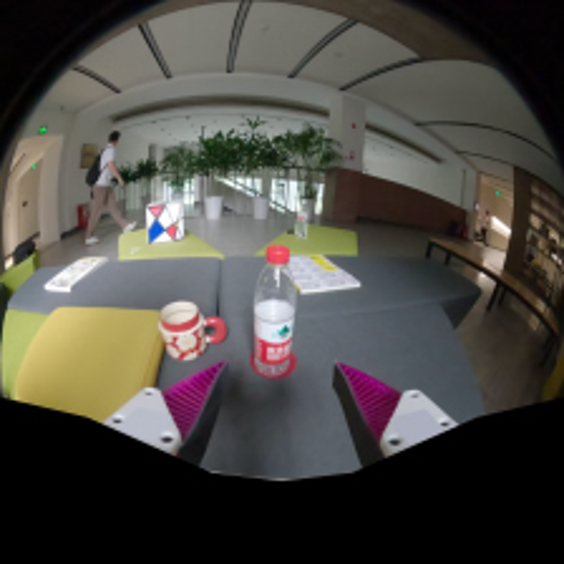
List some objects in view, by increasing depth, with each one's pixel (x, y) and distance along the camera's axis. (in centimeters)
1. plastic water bottle: [275, 293], 30.8 cm
2. red and white mug: [182, 323], 35.5 cm
3. green ottoman: [134, 245], 102.7 cm
4. plastic water bottle: [300, 230], 130.1 cm
5. green ottoman: [318, 240], 131.8 cm
6. green potted plant: [217, 157], 320.5 cm
7. green potted plant: [260, 152], 347.8 cm
8. green potted plant: [147, 169], 477.7 cm
9. green potted plant: [180, 164], 508.0 cm

